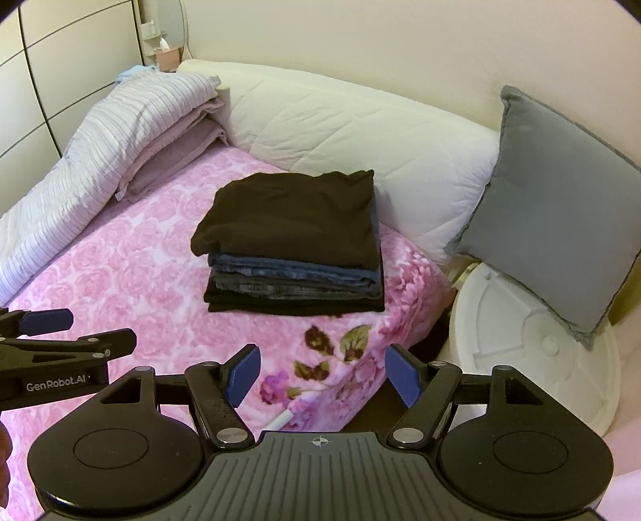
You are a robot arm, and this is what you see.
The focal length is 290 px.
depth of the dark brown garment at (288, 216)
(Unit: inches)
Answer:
20 in
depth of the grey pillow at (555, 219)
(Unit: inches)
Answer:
15 in
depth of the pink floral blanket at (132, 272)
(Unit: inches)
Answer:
25 in
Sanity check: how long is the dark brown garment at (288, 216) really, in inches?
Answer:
13 in
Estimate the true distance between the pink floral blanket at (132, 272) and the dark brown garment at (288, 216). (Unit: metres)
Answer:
0.46 m
